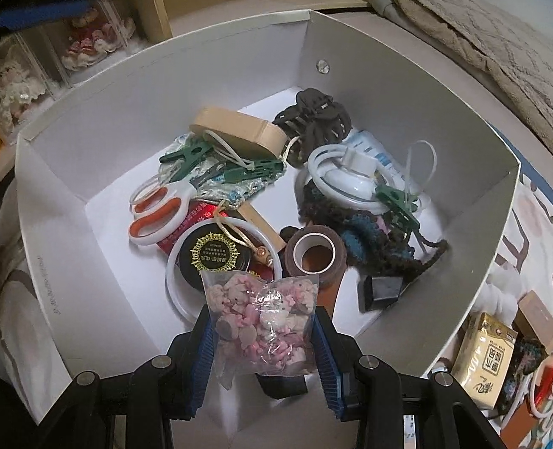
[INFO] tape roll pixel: (316, 256)
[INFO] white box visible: yes
